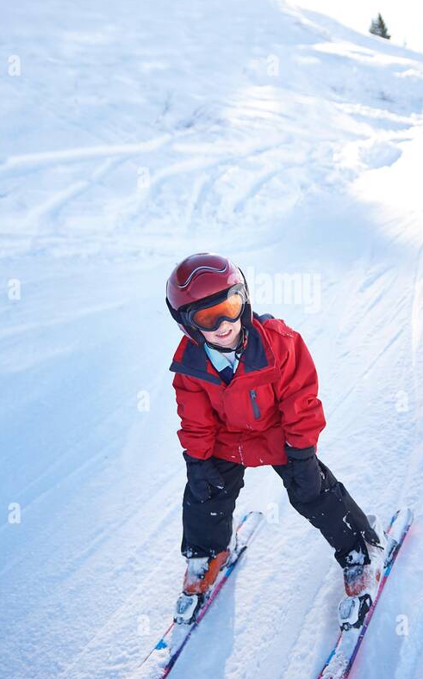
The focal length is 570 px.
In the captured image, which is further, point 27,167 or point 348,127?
point 348,127

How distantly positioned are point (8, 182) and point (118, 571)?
246 inches

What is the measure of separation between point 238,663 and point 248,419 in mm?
1169

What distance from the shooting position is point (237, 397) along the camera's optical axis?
8.57 feet

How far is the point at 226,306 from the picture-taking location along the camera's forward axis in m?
2.45

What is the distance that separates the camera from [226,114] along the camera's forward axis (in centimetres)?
1116

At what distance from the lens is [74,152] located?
29.9 feet

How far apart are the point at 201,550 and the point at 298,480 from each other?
72cm

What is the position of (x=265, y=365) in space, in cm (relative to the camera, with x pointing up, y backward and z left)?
(-11, -254, -25)

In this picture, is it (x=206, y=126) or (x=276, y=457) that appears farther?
(x=206, y=126)

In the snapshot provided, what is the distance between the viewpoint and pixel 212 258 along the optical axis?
98.9 inches

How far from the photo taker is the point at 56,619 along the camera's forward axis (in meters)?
3.15

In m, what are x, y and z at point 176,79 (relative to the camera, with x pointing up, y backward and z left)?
(5.62, -12.34, 0.73)

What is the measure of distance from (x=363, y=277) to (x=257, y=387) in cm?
382

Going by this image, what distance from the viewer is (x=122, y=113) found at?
1063 cm

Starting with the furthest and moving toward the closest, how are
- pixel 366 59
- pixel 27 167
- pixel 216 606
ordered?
1. pixel 366 59
2. pixel 27 167
3. pixel 216 606

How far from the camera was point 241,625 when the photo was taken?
2.90m

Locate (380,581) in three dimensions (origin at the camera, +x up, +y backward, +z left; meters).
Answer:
(-1.24, -2.84, -0.87)

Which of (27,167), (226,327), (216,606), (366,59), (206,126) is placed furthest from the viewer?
(366,59)

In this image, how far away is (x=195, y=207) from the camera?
808 centimetres

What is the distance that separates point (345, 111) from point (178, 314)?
38.0ft

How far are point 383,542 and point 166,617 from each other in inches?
47.6
